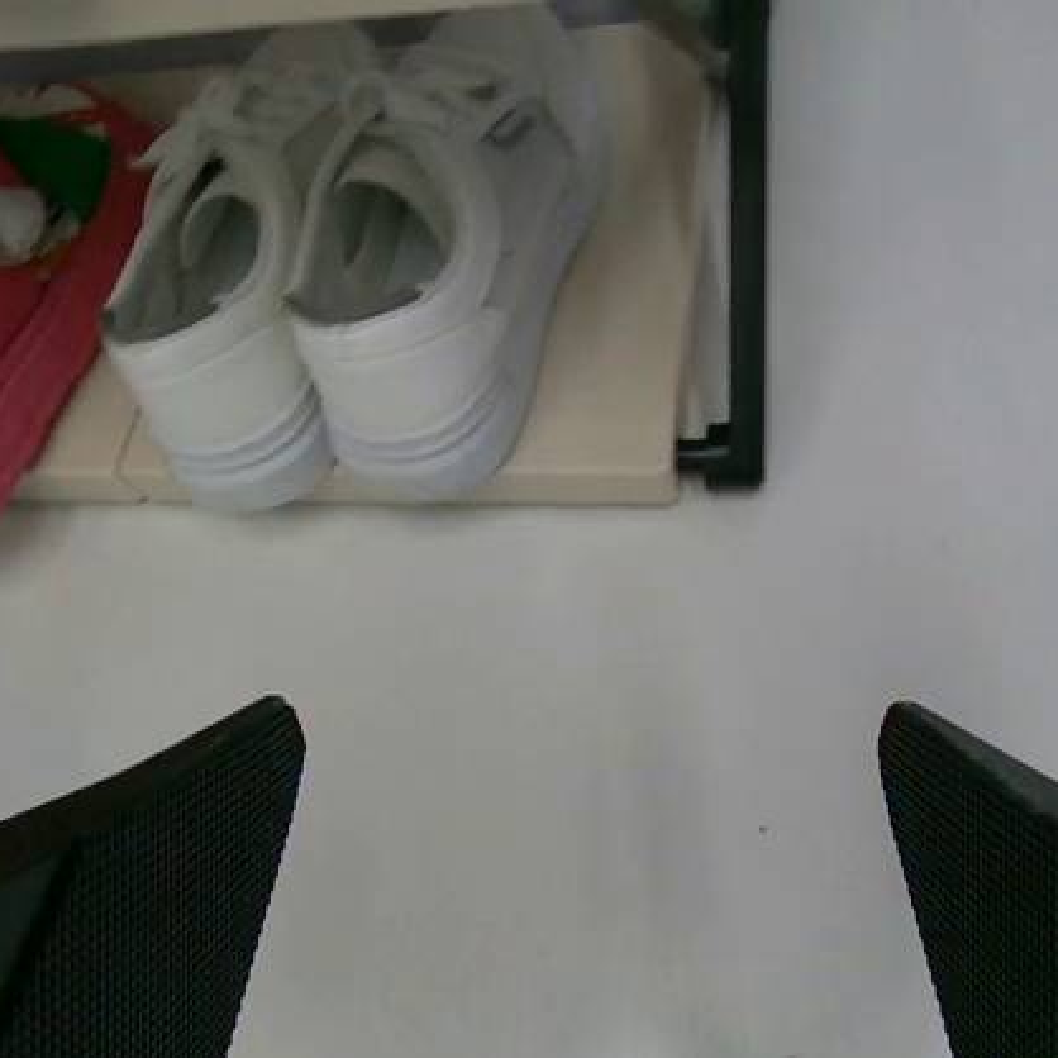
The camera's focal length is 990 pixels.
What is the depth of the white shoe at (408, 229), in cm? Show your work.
True size ≈ 9.7 cm
Opposite edges: (307, 196), (559, 280)
Size in pixels = √((559 − 307)² + (280 − 196)²) = 266 px
Depth = focal length × true size ÷ size in pixels = 990 × 9.7 ÷ 266 = 36.1 cm
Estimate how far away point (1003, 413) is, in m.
0.373
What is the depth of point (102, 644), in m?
0.399
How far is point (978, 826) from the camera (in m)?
0.112
